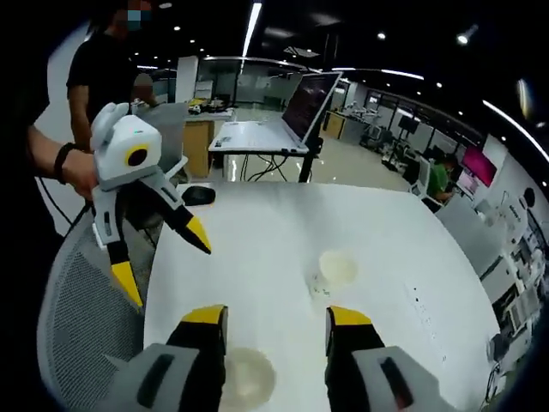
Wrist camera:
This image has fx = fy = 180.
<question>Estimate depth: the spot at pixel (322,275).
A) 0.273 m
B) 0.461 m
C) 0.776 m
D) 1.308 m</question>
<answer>A)</answer>
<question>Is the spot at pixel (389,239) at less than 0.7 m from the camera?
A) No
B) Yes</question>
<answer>B)</answer>
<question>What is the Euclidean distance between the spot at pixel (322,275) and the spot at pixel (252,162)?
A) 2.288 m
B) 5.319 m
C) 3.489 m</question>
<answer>A)</answer>
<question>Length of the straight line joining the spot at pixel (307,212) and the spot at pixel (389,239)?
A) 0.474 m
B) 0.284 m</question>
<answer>B)</answer>
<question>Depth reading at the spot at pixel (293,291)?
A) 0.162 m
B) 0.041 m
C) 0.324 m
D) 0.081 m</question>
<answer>C)</answer>
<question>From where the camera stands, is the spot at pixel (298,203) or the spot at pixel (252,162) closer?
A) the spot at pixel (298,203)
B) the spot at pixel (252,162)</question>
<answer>A)</answer>
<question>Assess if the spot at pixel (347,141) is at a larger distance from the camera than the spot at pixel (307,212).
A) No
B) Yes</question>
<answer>B)</answer>
